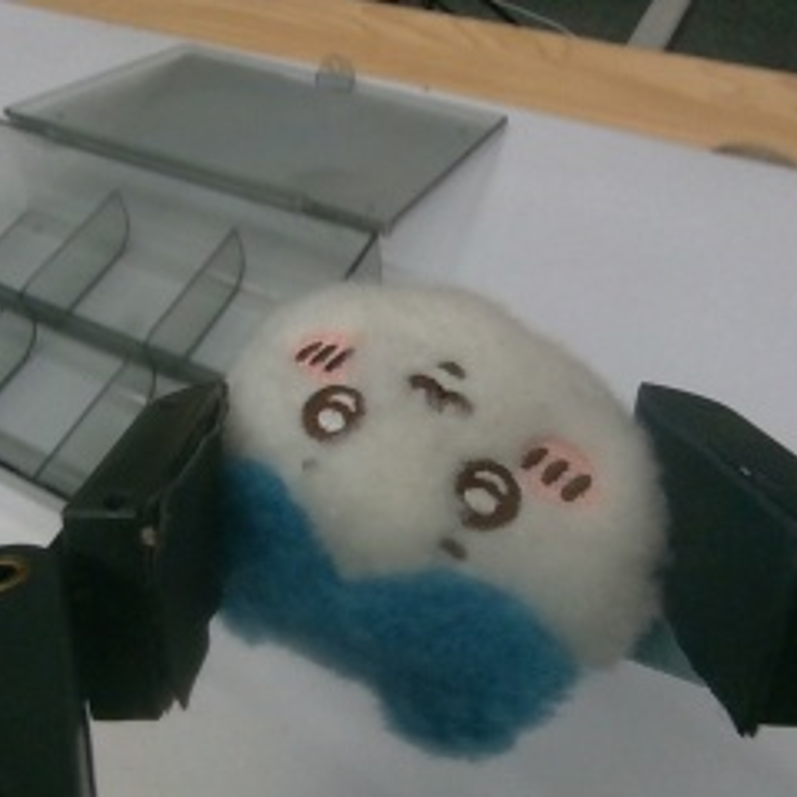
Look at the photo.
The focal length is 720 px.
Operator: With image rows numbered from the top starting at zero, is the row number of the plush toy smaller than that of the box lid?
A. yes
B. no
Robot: B.
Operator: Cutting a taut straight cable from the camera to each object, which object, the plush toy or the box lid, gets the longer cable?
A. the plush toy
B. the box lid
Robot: B.
